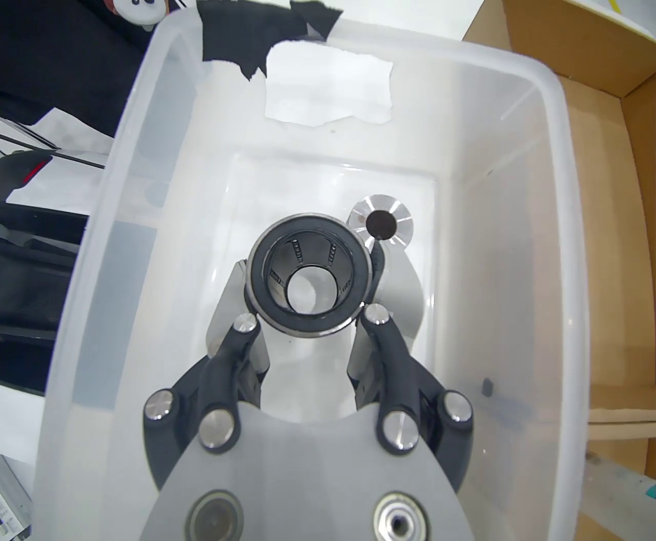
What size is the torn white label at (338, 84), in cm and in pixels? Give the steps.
Physical span: about 6.9 cm
Endpoints: (266, 82), (389, 86)
Apparent span = sqrt((389 - 266)^2 + (86 - 82)^2) = 123 px
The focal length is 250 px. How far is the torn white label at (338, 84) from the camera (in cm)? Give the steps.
Distance = focal length * physical span / apparent span = 250 * 6.9 / 123 = 14.0 cm
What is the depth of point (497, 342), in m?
0.121
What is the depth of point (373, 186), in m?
0.199
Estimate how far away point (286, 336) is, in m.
0.174
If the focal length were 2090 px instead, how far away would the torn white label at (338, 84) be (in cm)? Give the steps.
Distance = focal length * physical span / apparent span = 2090 * 6.9 / 123 = 117.2 cm
